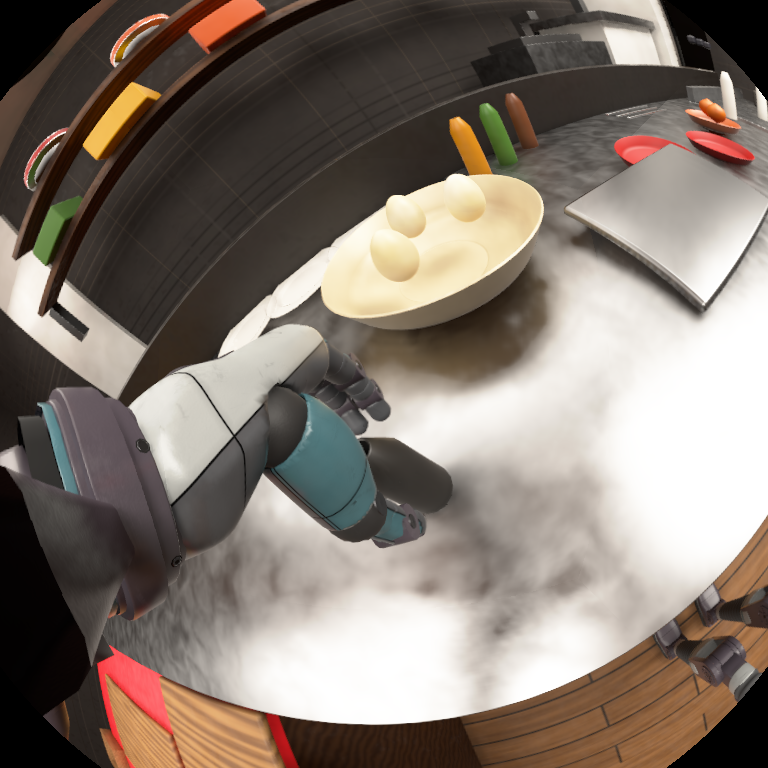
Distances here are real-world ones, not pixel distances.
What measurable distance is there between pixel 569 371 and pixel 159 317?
2.267 meters

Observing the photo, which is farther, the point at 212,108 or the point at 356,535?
the point at 212,108

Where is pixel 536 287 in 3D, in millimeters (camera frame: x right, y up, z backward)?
(200, 126, -326)

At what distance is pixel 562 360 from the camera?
262mm

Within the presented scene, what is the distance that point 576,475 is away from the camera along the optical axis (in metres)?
0.202

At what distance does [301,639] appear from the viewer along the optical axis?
23.4 centimetres

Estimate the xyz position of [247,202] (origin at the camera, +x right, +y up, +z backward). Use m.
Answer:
(-0.801, 1.065, -1.319)

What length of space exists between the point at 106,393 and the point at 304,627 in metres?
2.785

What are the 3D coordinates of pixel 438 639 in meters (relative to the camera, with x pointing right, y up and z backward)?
(0.049, -0.228, -0.181)

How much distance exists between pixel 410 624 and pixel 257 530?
0.867 feet

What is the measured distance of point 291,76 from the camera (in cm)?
85.0

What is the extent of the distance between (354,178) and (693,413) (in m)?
0.836

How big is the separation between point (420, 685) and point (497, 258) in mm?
524

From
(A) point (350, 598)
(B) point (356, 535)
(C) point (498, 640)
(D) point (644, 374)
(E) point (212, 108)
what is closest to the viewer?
(B) point (356, 535)

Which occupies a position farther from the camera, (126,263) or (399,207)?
(126,263)

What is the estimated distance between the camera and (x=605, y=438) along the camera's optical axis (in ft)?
0.660

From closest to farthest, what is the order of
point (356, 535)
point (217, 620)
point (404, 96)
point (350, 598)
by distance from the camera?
point (356, 535), point (350, 598), point (217, 620), point (404, 96)

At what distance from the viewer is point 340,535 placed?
4.50 inches

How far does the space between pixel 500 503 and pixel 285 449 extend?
8.34 inches

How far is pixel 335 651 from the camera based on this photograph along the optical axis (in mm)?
211

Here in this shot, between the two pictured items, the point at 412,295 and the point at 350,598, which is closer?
the point at 350,598

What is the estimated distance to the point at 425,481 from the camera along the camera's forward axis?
0.216m

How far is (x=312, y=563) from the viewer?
0.288 m
